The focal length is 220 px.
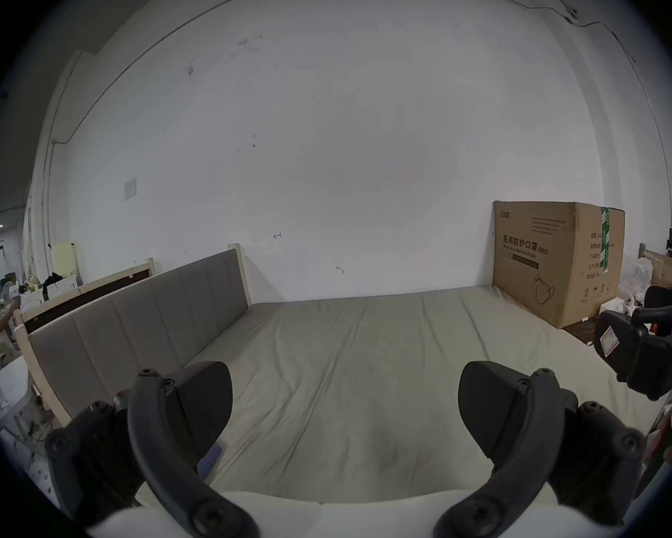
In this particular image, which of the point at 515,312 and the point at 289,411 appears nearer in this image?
the point at 289,411

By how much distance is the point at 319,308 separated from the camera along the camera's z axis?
1.097m

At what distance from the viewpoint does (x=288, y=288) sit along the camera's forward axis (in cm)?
124.4

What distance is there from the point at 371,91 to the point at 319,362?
1.320 m

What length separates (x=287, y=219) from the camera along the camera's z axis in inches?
45.01

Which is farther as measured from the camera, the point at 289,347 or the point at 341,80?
the point at 341,80

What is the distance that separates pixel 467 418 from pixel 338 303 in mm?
1074

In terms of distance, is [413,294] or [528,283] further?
[413,294]

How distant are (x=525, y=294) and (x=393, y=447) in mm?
933

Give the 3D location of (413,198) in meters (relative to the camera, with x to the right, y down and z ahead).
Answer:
(0.402, -0.369, 1.047)

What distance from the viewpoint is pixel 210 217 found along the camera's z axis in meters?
1.186

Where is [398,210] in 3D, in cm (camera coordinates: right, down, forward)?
(32.6, -30.6, 107.1)

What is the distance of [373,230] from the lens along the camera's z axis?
111.2cm

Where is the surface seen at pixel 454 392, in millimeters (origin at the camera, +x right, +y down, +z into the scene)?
(301, 323, 445)

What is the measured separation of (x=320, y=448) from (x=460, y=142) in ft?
4.647

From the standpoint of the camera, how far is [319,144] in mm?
1022

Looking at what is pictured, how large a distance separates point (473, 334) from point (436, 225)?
622mm

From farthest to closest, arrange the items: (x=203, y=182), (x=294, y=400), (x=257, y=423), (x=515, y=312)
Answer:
(x=203, y=182), (x=515, y=312), (x=294, y=400), (x=257, y=423)

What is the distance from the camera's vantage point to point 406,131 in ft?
3.125

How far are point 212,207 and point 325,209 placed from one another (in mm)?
721

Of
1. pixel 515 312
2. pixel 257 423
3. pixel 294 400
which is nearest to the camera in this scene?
pixel 257 423

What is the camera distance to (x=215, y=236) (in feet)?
3.984

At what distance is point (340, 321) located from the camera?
3.081 feet
